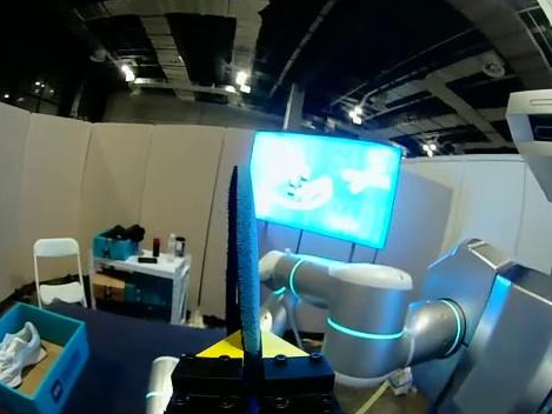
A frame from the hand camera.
[request] The spot at pixel [361, 100] — depth? Answer in a sentence.
[reply] The camera sees the spot at pixel [361, 100] at a depth of 18.5 ft.
[request] Quick one: depth of the spot at pixel [163, 222]? Answer in a sentence.
[reply] The spot at pixel [163, 222] lies at roughly 7.1 ft from the camera.
[request] For this image, determine the depth of the spot at pixel [105, 139]. Answer in a sentence.
[reply] Along the camera's viewing axis, the spot at pixel [105, 139] is 6.9 ft out.
[request] Can you estimate how far the spot at pixel [163, 222] is from the spot at pixel [406, 265]? Answer in a sentence.
[reply] distance from the spot at pixel [406, 265] to the spot at pixel [163, 222] is roughly 8.1 ft
[request] what depth is the spot at pixel [358, 406] at
Answer in a sentence.
[reply] The spot at pixel [358, 406] appears at a camera distance of 4.5 ft.
[request] Camera distance of the spot at pixel [164, 251]? Answer in a sentence.
[reply] The camera sees the spot at pixel [164, 251] at a depth of 7.1 ft.
[request] Looking at this photo, is the spot at pixel [314, 265] farther from the camera than the spot at pixel [406, 265]?
[reply] no
[request] What is the direct line distance between the spot at pixel [314, 265] and the spot at pixel [105, 139]? Answer in a sentence.
[reply] The spot at pixel [314, 265] and the spot at pixel [105, 139] sit about 8.6 ft from each other.
